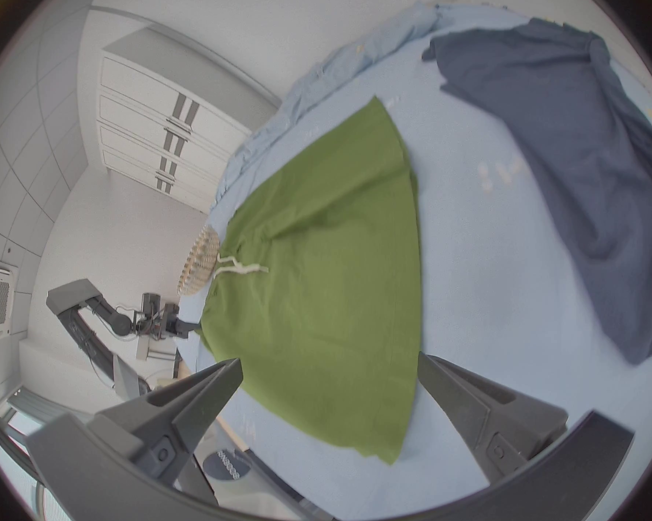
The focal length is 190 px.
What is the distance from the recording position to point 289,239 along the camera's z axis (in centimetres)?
28.0

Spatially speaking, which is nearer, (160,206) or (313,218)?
(313,218)

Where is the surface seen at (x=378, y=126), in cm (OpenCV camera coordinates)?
(7.9, -20.2, 24.7)

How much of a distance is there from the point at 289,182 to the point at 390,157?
0.696 ft

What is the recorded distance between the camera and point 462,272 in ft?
0.400

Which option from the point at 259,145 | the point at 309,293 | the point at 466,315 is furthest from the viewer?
the point at 259,145

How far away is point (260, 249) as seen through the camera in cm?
31.9

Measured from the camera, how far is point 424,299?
0.443ft

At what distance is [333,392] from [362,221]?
0.546ft

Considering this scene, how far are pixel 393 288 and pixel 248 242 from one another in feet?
0.954

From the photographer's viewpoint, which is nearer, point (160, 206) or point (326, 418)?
point (326, 418)

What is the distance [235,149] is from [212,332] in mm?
1569

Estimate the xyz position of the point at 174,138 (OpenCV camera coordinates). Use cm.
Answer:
(-127.9, -104.8, 117.6)

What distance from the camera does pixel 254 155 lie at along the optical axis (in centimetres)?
80.2

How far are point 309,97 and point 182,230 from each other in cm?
270.6

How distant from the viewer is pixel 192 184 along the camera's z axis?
175.0cm

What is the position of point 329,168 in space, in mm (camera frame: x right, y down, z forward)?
(6, -145, 282)

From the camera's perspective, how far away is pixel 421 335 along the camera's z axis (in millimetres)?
126

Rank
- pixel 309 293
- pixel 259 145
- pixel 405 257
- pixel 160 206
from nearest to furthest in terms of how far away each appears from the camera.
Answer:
1. pixel 405 257
2. pixel 309 293
3. pixel 259 145
4. pixel 160 206

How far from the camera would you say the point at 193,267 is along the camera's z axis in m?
0.491

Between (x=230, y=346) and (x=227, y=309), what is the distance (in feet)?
0.288

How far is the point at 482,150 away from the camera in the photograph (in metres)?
0.137

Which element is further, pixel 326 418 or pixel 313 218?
pixel 313 218
